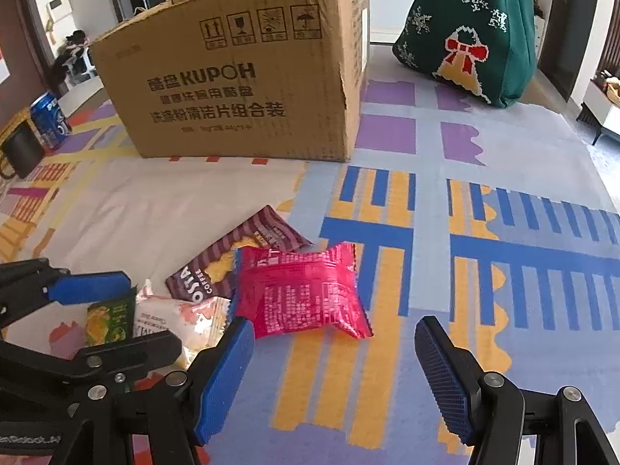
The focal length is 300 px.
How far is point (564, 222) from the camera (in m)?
0.186
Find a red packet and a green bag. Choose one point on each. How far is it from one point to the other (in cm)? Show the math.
Red packet: at (286, 294), depth ≈ 14.4 cm
Green bag: at (469, 26), depth ≈ 22.6 cm
Difference in the image plane ≈ 30.2 cm
Depth difference = 22.6 − 14.4 = 8.2 cm
Total distance = √(difference in the image plane² + depth difference²) = √(30.2² + 8.2²) = 31.3 cm
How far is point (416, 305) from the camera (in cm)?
16.2
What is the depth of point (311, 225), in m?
0.199
